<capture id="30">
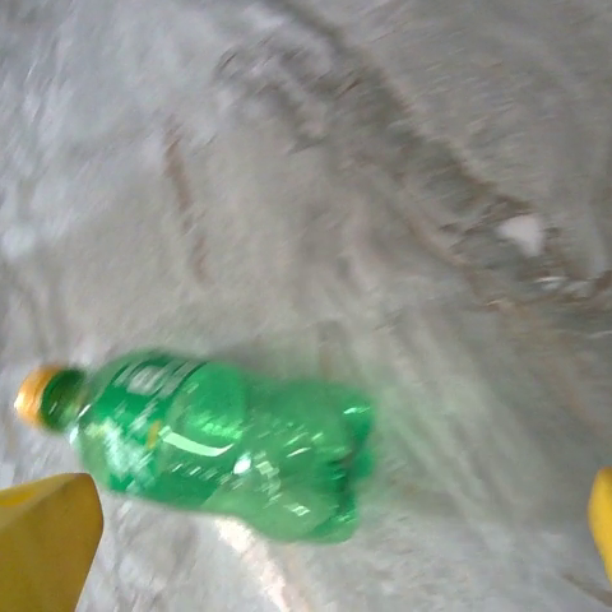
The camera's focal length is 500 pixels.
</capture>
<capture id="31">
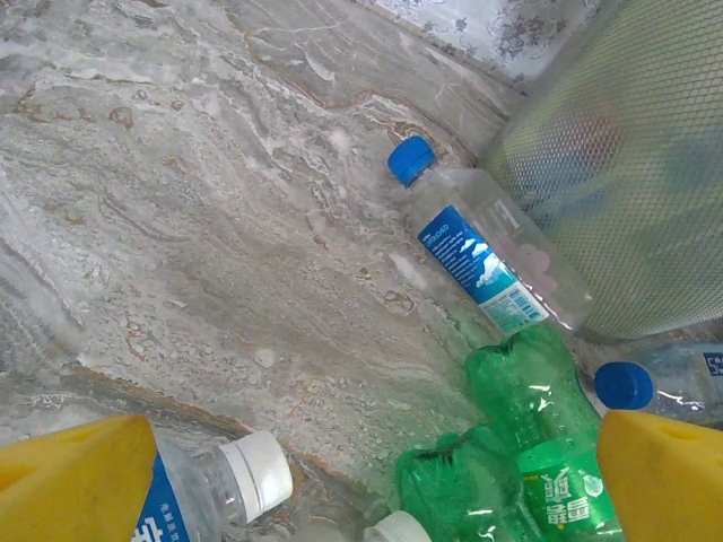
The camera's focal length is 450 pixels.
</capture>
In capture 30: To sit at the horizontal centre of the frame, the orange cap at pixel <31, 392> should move right.
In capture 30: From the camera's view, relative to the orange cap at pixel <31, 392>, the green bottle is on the right.
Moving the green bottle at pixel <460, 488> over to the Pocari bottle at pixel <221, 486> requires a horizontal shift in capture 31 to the left.
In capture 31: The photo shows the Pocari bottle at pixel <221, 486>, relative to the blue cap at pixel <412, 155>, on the left.
